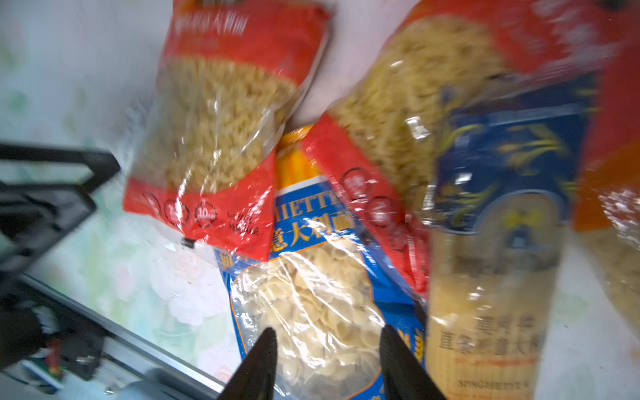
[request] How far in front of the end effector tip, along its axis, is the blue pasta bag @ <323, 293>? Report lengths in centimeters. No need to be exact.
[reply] 7 centimeters
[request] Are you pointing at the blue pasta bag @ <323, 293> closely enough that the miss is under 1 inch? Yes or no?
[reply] No
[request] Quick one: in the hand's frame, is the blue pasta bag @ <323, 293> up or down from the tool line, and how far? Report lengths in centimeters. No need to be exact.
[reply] 5 centimeters down
